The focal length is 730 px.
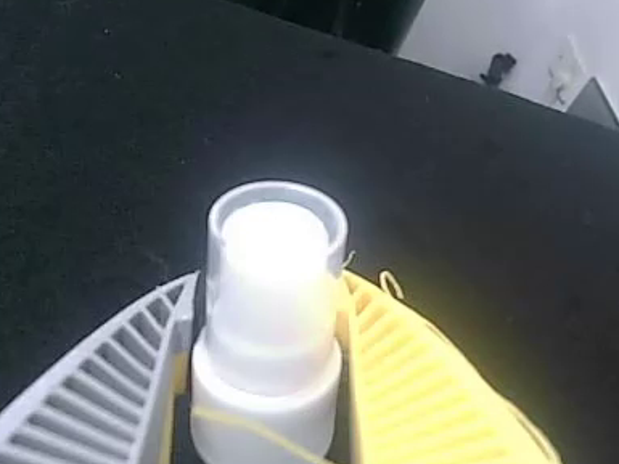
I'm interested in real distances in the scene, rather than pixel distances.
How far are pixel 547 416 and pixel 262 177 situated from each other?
14.7cm

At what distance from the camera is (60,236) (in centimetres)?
25.7

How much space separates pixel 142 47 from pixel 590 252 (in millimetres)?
241

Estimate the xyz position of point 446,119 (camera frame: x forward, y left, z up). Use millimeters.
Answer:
(400, -76, 62)

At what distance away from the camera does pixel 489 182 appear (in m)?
0.372

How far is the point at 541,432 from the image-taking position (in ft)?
0.883

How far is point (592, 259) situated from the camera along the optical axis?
35.4 centimetres

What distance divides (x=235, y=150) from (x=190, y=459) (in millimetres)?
146

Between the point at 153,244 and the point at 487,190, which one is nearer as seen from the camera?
the point at 153,244

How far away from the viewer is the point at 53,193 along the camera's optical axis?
27.0cm

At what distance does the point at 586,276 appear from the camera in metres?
0.343

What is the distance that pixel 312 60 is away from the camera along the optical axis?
397 millimetres

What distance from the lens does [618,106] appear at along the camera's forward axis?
4.224 ft

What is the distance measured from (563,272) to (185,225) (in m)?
0.176

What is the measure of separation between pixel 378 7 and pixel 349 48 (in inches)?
52.62

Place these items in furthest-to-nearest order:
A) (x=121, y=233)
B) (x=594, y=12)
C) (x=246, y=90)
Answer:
(x=594, y=12), (x=246, y=90), (x=121, y=233)

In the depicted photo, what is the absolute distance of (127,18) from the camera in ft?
1.207

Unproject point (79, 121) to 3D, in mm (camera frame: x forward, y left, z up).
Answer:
(303, 96, 46)

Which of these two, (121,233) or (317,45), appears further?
(317,45)

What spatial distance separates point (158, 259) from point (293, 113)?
0.124 metres

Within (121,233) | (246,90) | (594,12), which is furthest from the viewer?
(594,12)

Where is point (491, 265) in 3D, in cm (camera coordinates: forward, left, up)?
(32.5, -8.0, -1.5)
